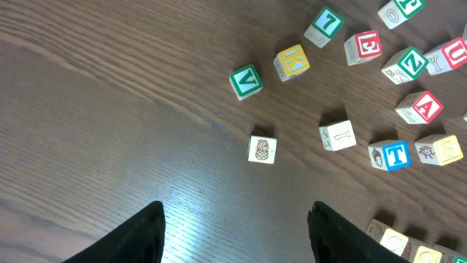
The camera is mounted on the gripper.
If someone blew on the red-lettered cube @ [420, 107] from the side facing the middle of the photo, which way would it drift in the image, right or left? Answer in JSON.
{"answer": "right"}

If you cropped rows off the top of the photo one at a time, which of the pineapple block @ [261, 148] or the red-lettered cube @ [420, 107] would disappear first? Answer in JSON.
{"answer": "the red-lettered cube"}

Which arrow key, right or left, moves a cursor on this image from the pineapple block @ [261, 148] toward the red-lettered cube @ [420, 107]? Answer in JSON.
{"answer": "right"}

